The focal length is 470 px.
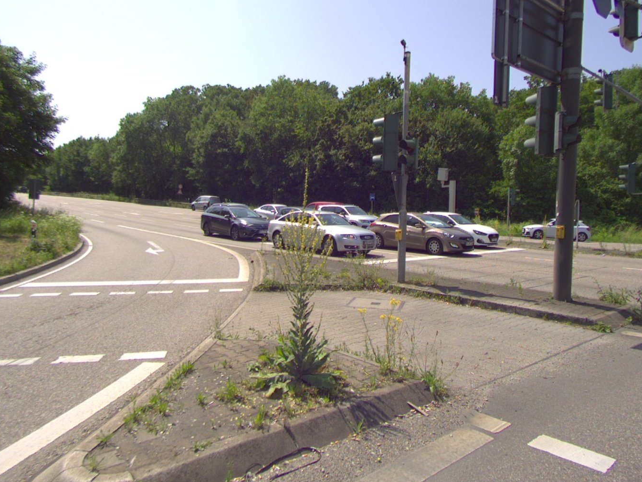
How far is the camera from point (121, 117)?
72060 millimetres

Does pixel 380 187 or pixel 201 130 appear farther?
pixel 201 130

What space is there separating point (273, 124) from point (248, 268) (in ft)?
135

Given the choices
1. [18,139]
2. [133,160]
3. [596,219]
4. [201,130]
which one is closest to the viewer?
[18,139]

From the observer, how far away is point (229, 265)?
12674 mm

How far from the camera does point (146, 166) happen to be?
7449 cm

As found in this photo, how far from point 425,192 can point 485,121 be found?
12961 mm

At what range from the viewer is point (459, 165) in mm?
44223

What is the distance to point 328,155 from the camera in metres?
48.1

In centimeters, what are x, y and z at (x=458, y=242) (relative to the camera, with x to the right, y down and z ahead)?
(481, 5, 1678)

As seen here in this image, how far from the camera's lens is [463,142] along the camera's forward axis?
4288cm

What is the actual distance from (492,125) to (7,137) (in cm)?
3973

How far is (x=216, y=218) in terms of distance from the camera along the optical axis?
2222cm

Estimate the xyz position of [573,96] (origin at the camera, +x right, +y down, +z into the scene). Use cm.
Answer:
(408, -226, 776)

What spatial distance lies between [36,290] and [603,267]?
49.4 ft

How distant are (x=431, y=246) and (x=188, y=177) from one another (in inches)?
2048

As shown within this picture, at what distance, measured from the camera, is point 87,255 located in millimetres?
14955

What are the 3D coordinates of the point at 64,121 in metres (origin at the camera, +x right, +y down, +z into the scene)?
(-14.50, -6.50, 25.88)

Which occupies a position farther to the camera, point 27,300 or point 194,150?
point 194,150

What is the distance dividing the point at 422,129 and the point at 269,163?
56.9ft

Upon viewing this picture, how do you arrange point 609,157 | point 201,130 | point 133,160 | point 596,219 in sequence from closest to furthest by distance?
point 596,219 → point 609,157 → point 201,130 → point 133,160

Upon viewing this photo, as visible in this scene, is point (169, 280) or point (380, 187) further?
point (380, 187)

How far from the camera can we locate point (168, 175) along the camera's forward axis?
73.4 m
